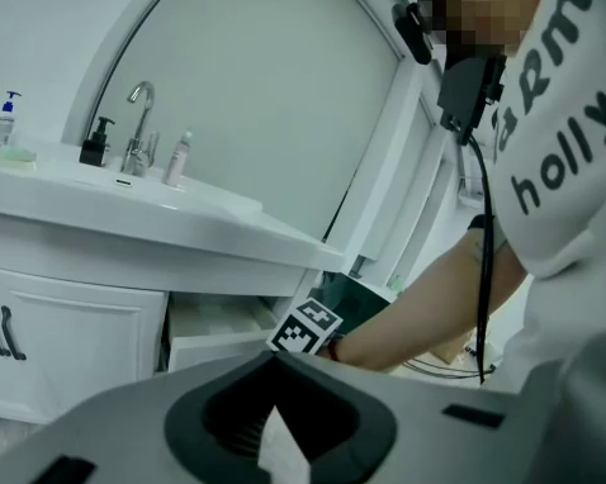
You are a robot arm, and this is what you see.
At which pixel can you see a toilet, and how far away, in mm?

toilet not found

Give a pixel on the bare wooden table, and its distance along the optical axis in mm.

not in this picture

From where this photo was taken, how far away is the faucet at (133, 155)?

about 399 mm

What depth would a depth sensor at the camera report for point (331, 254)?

about 417 mm

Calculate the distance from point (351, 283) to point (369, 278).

about 1495 mm

